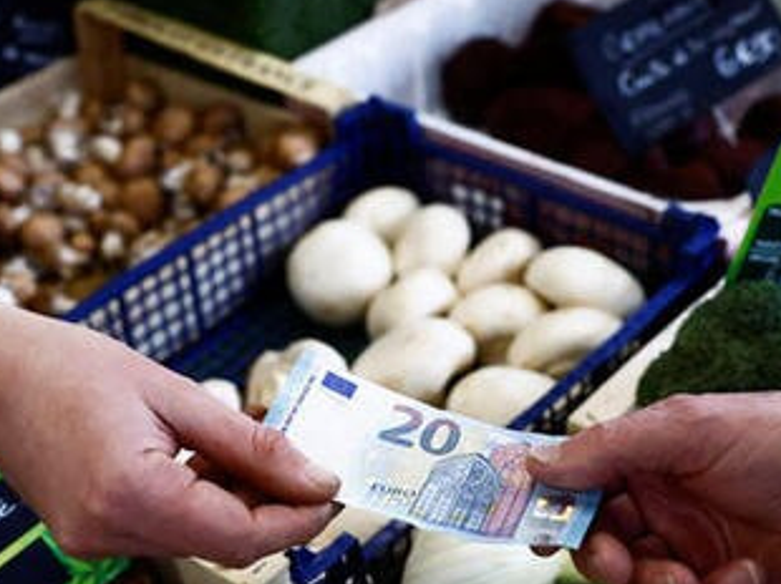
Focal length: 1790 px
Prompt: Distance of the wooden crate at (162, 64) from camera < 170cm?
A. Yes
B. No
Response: A.

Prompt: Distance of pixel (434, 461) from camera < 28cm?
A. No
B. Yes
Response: A.

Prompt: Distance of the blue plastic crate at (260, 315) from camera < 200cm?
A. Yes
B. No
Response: A.

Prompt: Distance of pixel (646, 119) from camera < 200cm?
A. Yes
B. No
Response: A.

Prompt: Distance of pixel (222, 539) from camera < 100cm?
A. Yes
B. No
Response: A.

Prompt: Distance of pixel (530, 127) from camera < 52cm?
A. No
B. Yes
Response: A.

